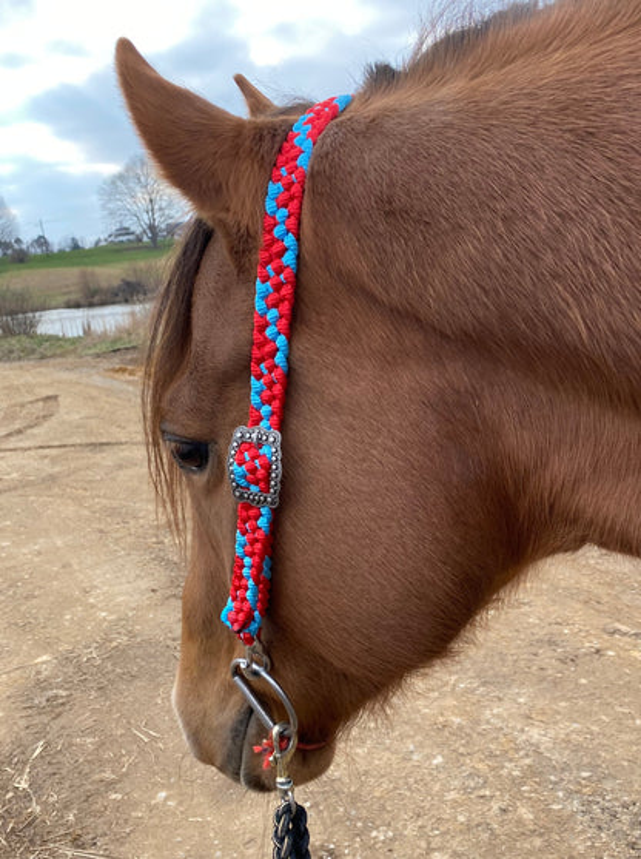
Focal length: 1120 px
The camera is separated from the paracord braid by 34 inches.
The estimated length of the silver hardware at pixel x=255, y=702 is 4 inches.
From the image, the width of the paracord braid is estimated at 1 inch.
The camera is separated from the silver hardware at pixel x=255, y=702 by 39 inches.
